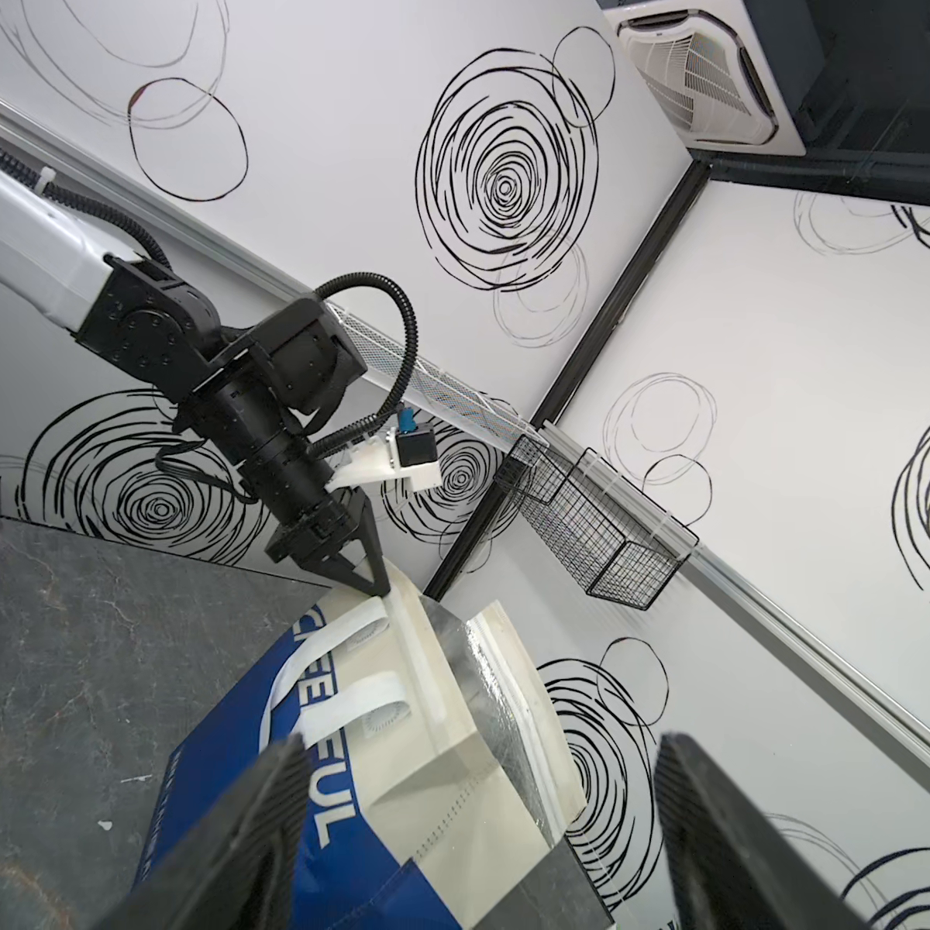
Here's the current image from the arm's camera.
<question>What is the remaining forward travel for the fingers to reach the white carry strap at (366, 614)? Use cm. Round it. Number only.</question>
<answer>27</answer>
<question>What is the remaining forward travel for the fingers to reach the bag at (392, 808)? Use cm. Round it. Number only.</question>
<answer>13</answer>
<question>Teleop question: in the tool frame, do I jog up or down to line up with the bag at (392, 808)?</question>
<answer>down</answer>
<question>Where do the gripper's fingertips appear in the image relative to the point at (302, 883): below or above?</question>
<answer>Above</answer>
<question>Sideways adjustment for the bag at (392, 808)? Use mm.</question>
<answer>left 56</answer>
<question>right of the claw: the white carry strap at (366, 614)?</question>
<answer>No</answer>
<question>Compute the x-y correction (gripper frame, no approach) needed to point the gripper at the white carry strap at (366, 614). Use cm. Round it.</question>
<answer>left 10, then down 21</answer>
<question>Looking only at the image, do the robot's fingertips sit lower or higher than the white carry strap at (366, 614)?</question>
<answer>Lower</answer>
